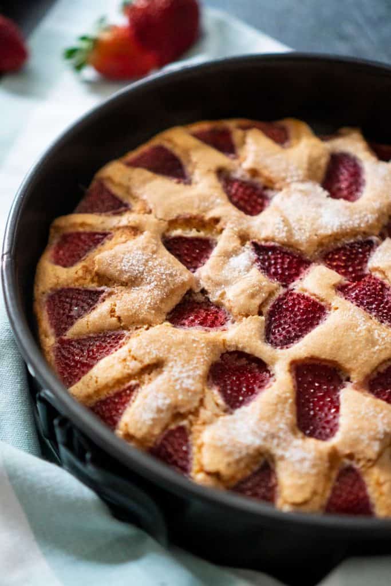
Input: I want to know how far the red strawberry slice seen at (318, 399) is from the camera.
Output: 36.1cm
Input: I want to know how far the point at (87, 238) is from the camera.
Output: 41.3cm
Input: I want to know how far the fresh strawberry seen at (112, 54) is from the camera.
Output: 52.5cm
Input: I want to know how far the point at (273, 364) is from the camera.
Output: 36.5cm
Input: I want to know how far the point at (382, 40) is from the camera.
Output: 55.8cm
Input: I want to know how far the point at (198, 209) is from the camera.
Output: 41.2cm
